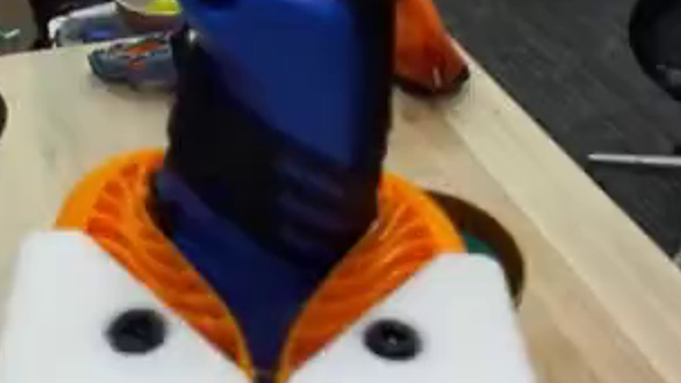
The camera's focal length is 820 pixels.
How long would a straight line from the spot at pixel x=21, y=25 to the spot at pixel x=563, y=370 be in centimeters? A rough figure will do. Spell it out. Eighty-two centimetres
How long would a straight line from the spot at pixel x=449, y=25 to the spot at pixel x=104, y=113 be in centimeters? A rough figure will do. Spell it out. Two hundred thirteen centimetres
How long would a straight line from the spot at pixel x=592, y=164 to the spot at pixel x=657, y=106 be in centimeters? A rough figure will do. Spell it out. Forty-seven centimetres
Is the spot at pixel x=563, y=370 set back farther from the camera than the spot at pixel x=532, y=48? (yes/no) No
